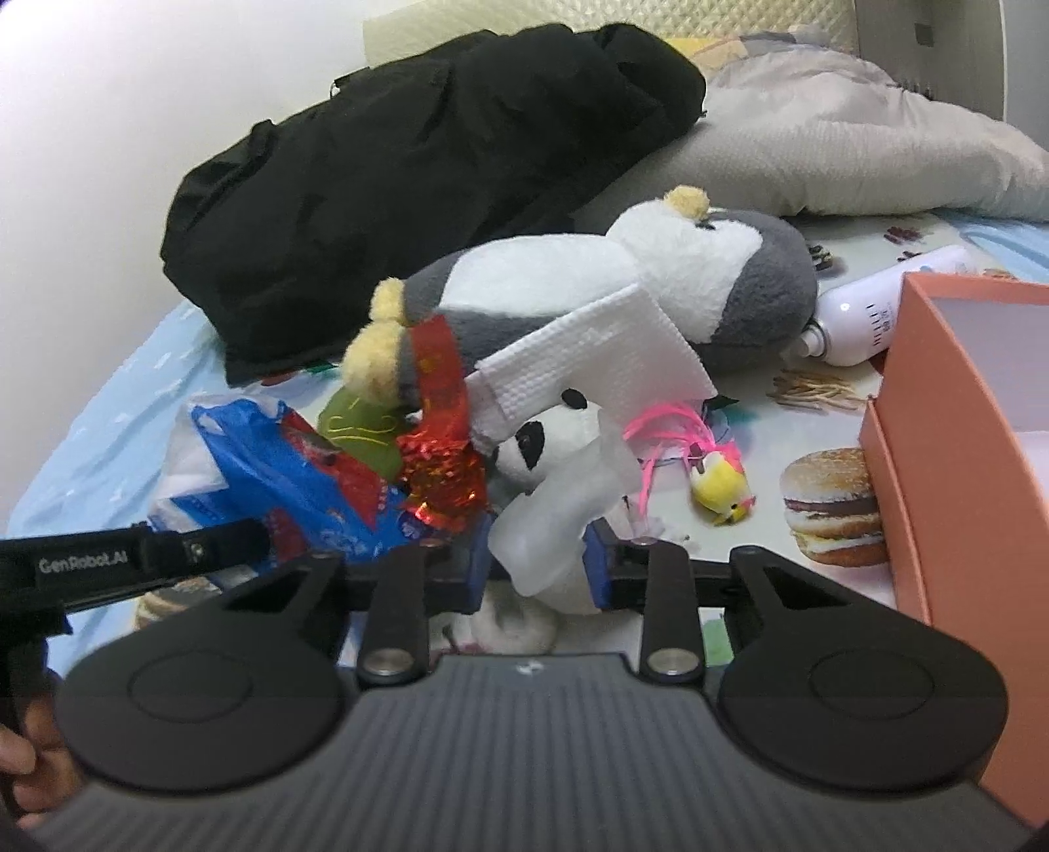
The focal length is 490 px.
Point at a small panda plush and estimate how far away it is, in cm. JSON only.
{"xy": [566, 427], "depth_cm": 23.1}
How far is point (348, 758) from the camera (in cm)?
3.8
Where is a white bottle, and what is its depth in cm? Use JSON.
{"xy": [850, 326], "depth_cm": 28.6}
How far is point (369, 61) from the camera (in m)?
1.462
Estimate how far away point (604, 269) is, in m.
0.286
